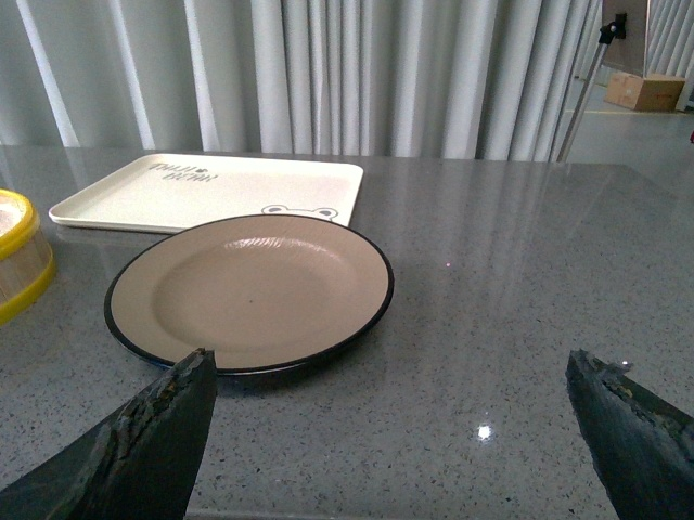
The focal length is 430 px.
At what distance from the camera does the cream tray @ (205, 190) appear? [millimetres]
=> Close to 641 mm.
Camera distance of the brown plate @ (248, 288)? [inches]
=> The depth is 15.2 in.
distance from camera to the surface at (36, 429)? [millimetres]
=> It's roughly 276 mm from the lens.
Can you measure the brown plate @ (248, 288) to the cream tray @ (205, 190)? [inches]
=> 12.3 in
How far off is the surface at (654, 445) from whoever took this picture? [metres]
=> Depth: 0.074 m.
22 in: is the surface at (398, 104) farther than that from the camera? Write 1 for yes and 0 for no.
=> 1
